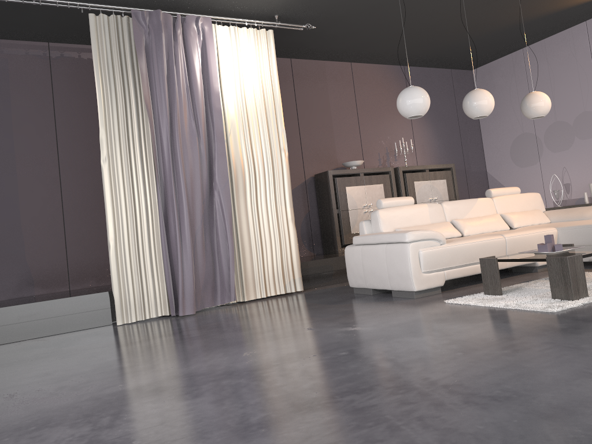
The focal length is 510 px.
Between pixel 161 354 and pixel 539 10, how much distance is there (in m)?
5.99

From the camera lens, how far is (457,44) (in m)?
7.24

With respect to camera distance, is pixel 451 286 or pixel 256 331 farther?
pixel 451 286

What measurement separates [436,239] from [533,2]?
366cm

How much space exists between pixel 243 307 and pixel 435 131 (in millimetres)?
4800

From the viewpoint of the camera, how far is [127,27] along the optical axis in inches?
191

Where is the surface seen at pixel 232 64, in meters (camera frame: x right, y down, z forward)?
(-0.66, -1.37, 5.32)

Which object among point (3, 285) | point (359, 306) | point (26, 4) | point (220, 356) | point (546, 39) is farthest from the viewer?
point (546, 39)

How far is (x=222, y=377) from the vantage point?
2.38m

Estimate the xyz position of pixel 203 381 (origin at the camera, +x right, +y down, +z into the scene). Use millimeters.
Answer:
(-426, 849, 2348)

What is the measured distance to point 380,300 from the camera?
13.6ft

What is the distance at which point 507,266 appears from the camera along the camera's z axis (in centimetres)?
453

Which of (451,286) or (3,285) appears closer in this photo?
(451,286)

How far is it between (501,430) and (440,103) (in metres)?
7.33

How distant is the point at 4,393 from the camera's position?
2.56 m

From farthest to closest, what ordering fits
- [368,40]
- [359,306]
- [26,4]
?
1. [368,40]
2. [26,4]
3. [359,306]

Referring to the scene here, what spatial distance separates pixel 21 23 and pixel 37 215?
1.93 metres

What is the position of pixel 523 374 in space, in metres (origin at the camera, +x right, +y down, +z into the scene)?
(0.86, 0.67, 1.93)

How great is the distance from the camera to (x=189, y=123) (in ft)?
16.0

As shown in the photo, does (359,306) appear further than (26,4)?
No

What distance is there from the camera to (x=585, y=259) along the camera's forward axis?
15.3 ft

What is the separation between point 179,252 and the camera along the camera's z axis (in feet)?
15.2

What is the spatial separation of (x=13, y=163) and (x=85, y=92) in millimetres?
1086
